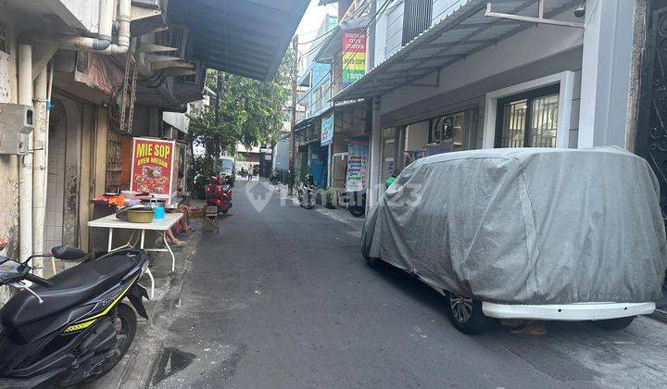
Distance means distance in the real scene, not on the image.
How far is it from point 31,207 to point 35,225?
0.16m

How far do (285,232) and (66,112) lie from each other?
565 centimetres

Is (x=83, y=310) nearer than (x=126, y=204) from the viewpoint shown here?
Yes

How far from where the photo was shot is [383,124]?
14562 millimetres

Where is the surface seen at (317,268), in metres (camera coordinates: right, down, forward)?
(-0.26, 1.18, 7.50)

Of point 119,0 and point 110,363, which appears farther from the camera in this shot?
point 119,0

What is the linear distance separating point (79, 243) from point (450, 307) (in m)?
5.47

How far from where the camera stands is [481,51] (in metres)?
8.91

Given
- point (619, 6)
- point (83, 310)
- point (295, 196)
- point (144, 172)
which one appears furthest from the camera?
point (295, 196)

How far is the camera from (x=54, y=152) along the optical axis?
667 cm

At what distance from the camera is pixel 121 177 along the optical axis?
8.67 metres

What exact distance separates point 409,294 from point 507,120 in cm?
418

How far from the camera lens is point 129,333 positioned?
371 centimetres

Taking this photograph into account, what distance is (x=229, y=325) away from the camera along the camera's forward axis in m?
4.72

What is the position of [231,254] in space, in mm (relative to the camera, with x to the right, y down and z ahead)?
(-1846, 1077, 8453)

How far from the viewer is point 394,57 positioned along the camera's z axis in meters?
8.66

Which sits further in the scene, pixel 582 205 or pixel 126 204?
pixel 126 204

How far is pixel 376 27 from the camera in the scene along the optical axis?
15.3 m

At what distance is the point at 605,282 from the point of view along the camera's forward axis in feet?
13.4

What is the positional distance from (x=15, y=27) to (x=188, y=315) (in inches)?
122

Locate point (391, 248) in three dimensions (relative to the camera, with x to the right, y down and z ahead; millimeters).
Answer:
(774, 725, 6270)

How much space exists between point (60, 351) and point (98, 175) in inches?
193

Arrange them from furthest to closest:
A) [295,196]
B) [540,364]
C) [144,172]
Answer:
[295,196]
[144,172]
[540,364]
